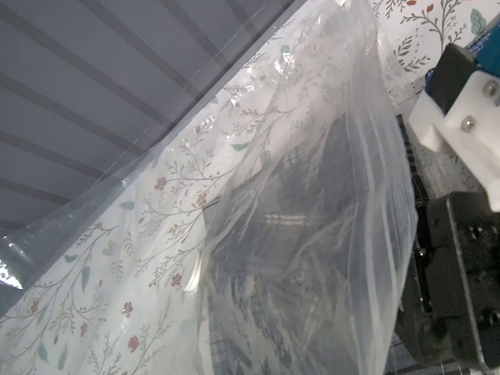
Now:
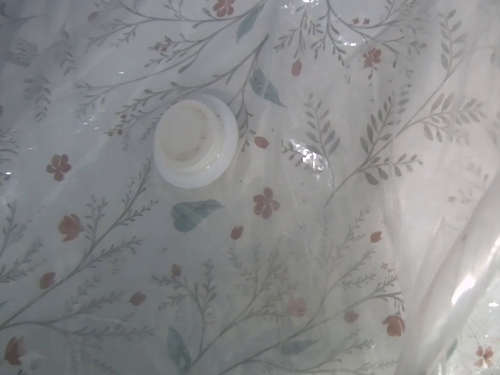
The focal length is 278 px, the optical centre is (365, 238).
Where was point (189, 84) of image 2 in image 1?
[186, 248]
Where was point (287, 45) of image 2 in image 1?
[233, 215]
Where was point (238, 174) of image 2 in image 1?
[212, 297]
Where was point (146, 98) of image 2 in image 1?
[166, 261]
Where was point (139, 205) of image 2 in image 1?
[165, 325]
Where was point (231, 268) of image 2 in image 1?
[211, 355]
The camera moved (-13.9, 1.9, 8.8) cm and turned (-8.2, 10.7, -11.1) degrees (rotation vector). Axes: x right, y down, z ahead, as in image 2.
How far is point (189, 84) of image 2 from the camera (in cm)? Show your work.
Match in image 1: (186, 248)
Lens distortion: small, but non-square pixels can throw off triangulation
Depth ≈ 18.0 cm
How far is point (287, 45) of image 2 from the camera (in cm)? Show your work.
Match in image 1: (233, 215)
Lens distortion: small, but non-square pixels can throw off triangulation
Depth ≈ 17.9 cm
